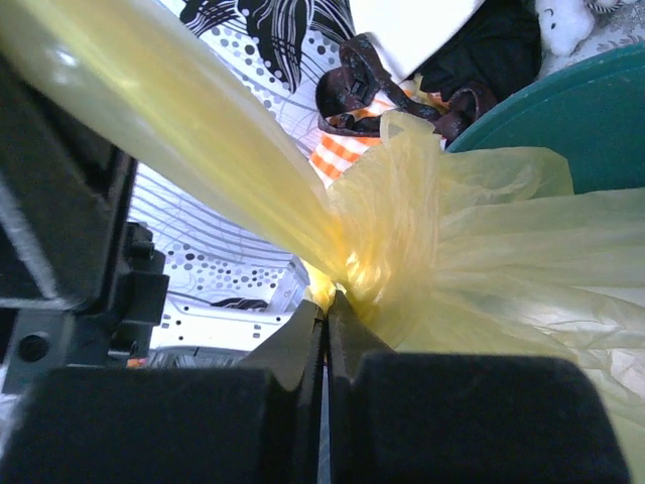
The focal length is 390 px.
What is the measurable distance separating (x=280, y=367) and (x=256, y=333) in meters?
0.415

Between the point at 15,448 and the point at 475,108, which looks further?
the point at 475,108

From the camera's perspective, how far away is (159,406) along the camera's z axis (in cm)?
3.3

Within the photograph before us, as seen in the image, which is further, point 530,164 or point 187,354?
point 187,354

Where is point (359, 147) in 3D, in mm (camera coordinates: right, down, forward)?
(58, -164, 644)

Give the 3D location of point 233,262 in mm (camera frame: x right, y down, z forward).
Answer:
(-184, 30, 796)

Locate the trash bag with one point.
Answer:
(202,151)

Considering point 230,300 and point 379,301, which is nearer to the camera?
point 379,301

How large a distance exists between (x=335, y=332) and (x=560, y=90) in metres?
0.189

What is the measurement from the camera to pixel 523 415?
0.104 ft

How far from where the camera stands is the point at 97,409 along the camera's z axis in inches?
1.27

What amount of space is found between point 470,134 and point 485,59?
0.339 m

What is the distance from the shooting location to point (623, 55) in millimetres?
177

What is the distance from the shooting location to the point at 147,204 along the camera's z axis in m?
0.660

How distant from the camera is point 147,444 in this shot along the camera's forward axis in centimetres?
3.1

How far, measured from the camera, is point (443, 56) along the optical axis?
543 mm

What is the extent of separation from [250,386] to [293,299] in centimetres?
78.6

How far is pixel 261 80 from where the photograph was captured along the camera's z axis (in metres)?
0.660
